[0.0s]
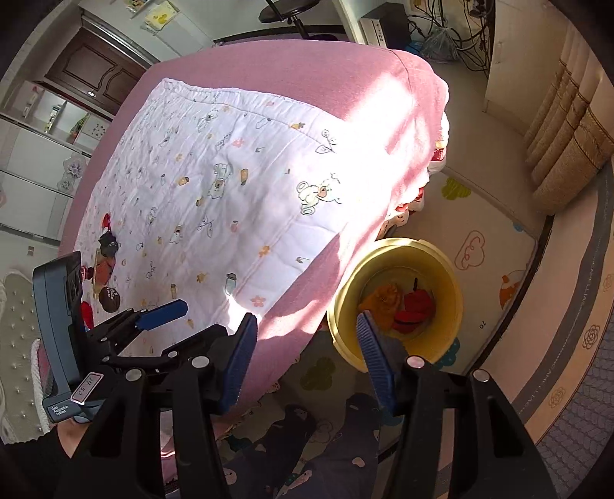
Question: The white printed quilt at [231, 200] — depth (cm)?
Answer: 28.9

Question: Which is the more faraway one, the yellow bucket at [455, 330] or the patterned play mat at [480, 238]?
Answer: patterned play mat

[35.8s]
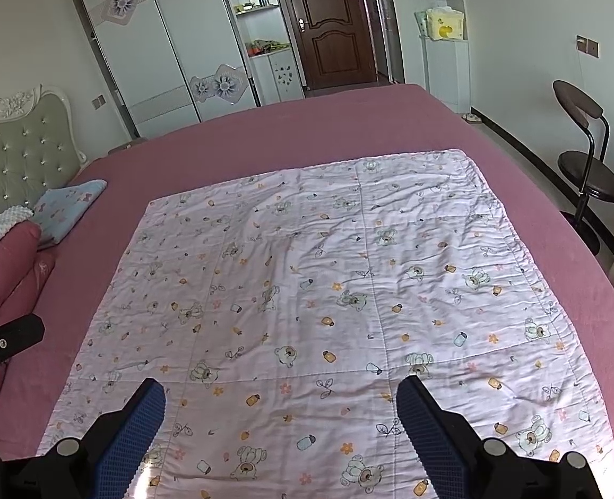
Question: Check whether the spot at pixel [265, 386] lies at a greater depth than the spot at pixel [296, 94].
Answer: No

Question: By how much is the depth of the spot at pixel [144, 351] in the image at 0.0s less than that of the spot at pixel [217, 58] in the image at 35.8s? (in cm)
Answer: 196.7

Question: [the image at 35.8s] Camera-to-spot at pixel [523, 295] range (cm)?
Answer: 50.6

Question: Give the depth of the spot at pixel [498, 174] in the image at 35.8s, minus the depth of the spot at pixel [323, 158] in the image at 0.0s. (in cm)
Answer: 58.9

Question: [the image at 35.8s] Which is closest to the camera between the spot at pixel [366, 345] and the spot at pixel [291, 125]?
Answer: spot at pixel [366, 345]

